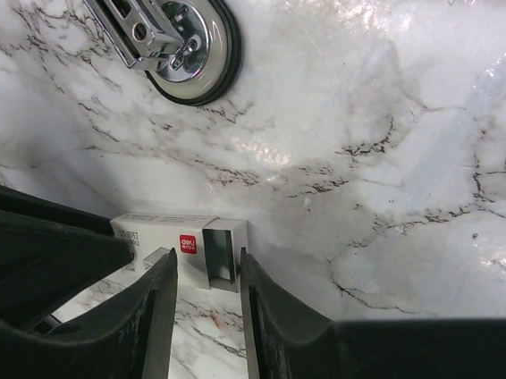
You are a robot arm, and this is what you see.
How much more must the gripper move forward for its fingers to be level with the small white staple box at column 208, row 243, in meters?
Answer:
Roughly 0.008 meters ahead of the tips.
